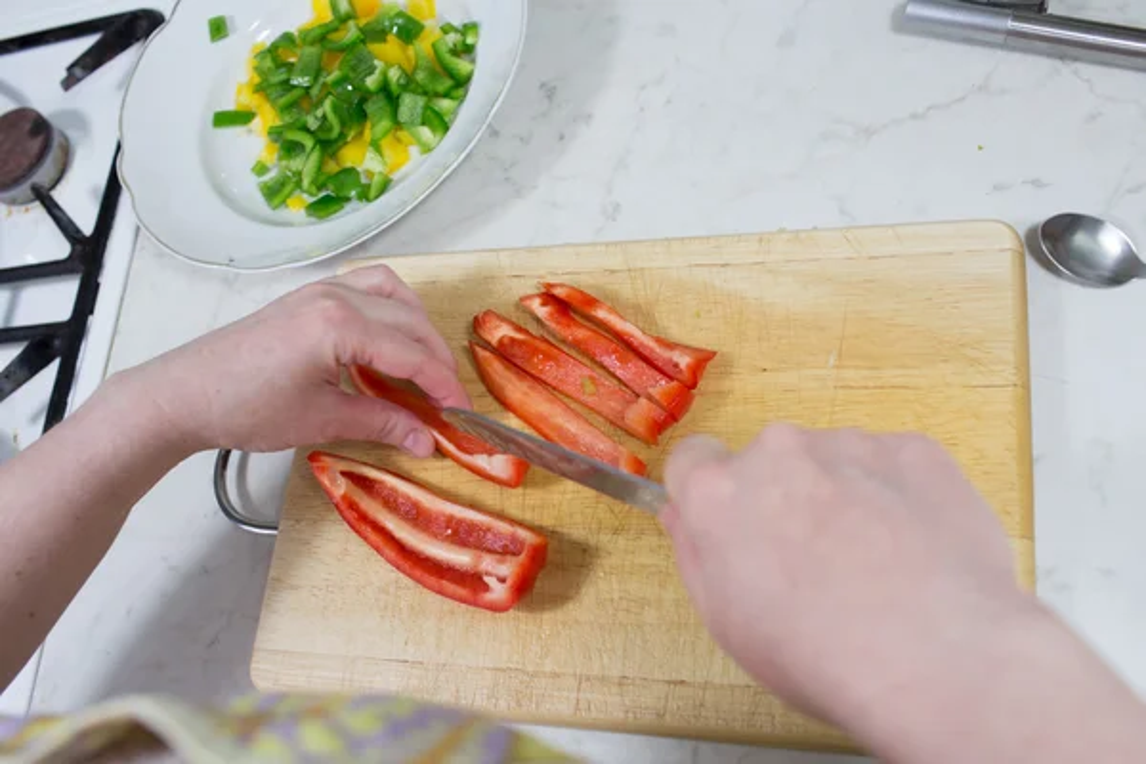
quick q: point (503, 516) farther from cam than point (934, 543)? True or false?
true
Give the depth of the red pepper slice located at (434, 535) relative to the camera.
about 0.595 m
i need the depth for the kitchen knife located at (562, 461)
about 0.529 m
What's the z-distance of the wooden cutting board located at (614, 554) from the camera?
about 0.570 m
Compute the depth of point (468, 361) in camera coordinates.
about 0.625 m
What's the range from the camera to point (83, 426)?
about 0.547 m
